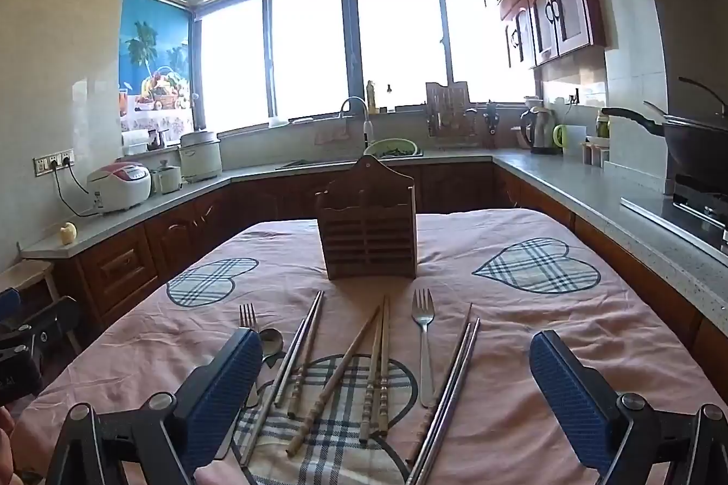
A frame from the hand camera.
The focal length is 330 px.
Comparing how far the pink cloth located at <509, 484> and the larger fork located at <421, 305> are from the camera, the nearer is the pink cloth.
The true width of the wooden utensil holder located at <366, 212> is 14.6 centimetres.
